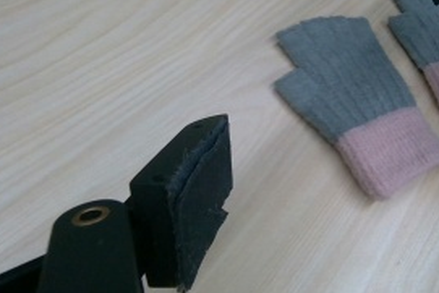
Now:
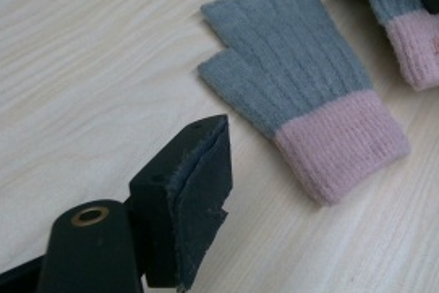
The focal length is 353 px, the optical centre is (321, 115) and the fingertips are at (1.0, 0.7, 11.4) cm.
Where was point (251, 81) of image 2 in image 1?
[318, 96]
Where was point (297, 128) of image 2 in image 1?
[356, 136]
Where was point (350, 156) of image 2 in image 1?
[399, 161]
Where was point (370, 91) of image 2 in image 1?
[414, 108]
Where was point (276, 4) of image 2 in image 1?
[335, 31]
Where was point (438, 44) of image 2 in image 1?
out of view
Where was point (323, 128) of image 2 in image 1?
[377, 137]
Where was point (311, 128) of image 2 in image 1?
[367, 137]
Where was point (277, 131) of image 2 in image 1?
[340, 138]
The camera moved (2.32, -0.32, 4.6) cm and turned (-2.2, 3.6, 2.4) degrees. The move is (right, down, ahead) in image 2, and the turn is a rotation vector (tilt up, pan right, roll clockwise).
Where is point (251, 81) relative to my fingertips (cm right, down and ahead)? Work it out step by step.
In image 1: (318, 96)
Lens distortion: small
Without the rotation = (318, 96) rotated by (2.2, -3.6, -2.4) degrees = (295, 83)
Parallax in x = 295 - 251 = 44 px
Pixels from centre = 295 - 321 = -26 px
Depth = (focal length * move right - pixels from centre * move ahead) / parallax = (353 * 2.32 - (-26) * 4.6) / 44 = (818.96 - (-119.6)) / 44 = 938.56 / 44 = 21.3 cm
Right of the camera = (x - centre x) * depth / focal length = (251 - 321) * 21.3 / 353 = -4.2 cm
Down from the camera = (y - centre y) * depth / focal length = (81 - 115) * 21.3 / 353 = -2.1 cm
From the fingertips = (right, down, depth) - fingertips = (-4.2, -2.1, 21.3) - (1.0, 0.7, 11.4) = (-5.2, -2.8, 9.9) cm
Between the fingers? no
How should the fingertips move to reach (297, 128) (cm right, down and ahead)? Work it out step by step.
In image 1: (356, 136)
Lens distortion: small
Without the rotation = (356, 136) rotated by (2.2, -3.6, -2.4) degrees = (334, 121)
Parallax in x = 334 - 297 = 37 px
Pixels from centre = 334 - 321 = 13 px
Depth = (focal length * move right - pixels from centre * move ahead) / parallax = (353 * 2.32 - 13 * 4.6) / 37 = (818.96 - 59.8) / 37 = 759.16 / 37 = 20.5 cm
Right of the camera = (x - centre x) * depth / focal length = (297 - 321) * 20.5 / 353 = -1.4 cm
Down from the camera = (y - centre y) * depth / focal length = (128 - 115) * 20.5 / 353 = 0.8 cm
From the fingertips = (right, down, depth) - fingertips = (-1.4, 0.8, 20.5) - (1.0, 0.7, 11.4) = (-2.4, 0.1, 9.1) cm
Between the fingers? no
